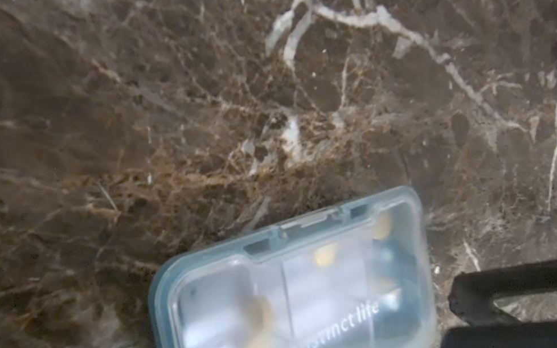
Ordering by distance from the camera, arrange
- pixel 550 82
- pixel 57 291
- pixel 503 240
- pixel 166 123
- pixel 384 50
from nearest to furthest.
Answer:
1. pixel 57 291
2. pixel 166 123
3. pixel 384 50
4. pixel 503 240
5. pixel 550 82

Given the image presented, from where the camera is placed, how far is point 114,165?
0.107 metres

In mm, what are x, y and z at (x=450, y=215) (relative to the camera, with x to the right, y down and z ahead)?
(89, 22, 215)

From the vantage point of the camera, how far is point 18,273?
90 mm

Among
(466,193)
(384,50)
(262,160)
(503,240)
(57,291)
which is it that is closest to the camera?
(57,291)

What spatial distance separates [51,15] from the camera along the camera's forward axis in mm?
98

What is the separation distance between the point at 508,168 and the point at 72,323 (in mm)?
252

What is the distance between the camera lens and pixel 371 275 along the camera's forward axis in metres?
0.150

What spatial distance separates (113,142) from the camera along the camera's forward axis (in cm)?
10.7

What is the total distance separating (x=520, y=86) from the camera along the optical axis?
0.846 feet

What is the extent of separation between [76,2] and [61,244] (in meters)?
0.061

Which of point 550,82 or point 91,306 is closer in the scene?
point 91,306

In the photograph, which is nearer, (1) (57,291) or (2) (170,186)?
(1) (57,291)

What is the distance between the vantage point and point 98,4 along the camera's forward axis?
10.5cm

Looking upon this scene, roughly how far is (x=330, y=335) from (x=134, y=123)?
95mm

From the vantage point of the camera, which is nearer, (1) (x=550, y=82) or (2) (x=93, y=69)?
(2) (x=93, y=69)

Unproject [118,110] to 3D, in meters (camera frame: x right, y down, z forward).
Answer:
(-0.047, -0.017, 0.108)

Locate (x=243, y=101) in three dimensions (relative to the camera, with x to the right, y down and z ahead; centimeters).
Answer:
(-1.3, -2.3, 13.5)

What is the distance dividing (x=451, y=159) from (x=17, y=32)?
198 mm

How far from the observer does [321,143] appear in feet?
0.516

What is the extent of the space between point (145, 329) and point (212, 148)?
5.9 centimetres

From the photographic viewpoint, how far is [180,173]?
0.119 metres

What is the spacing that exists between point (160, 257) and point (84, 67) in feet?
0.183
